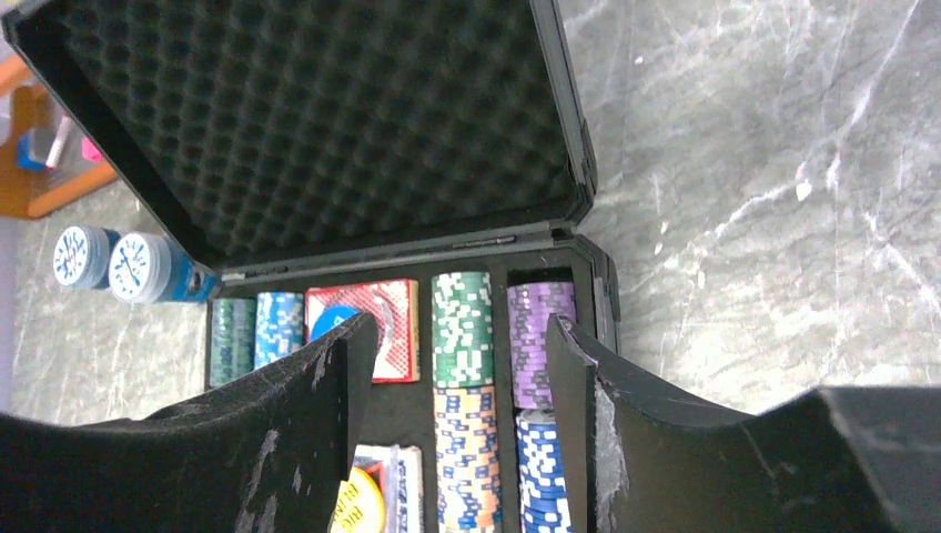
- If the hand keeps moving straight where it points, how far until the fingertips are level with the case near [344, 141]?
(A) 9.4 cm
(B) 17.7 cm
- B
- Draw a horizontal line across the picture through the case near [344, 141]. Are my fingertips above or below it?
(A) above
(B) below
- B
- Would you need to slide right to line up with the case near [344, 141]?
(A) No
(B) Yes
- A
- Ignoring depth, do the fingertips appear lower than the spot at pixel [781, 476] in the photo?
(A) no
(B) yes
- A
